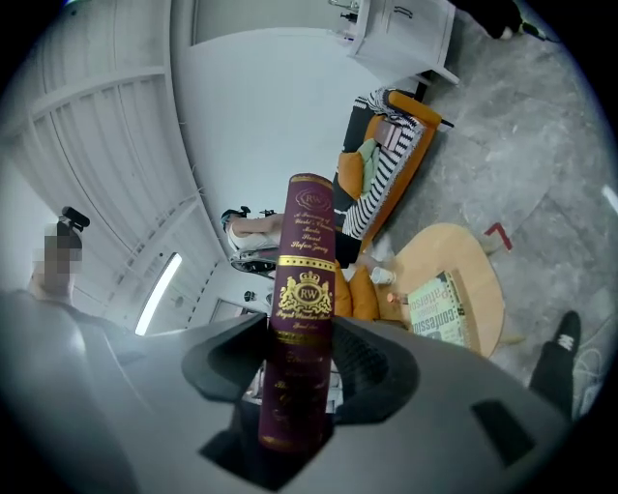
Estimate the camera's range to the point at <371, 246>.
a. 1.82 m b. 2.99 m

a

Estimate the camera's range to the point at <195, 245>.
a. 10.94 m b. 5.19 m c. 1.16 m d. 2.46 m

d

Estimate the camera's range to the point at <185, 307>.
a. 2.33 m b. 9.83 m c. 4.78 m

a

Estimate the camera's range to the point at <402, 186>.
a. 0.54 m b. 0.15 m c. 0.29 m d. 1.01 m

d

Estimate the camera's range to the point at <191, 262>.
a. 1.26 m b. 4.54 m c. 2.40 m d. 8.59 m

c

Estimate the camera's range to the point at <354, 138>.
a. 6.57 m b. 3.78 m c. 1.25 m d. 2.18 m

c

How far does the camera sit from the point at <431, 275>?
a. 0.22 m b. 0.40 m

b

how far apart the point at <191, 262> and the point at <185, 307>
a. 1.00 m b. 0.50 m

a

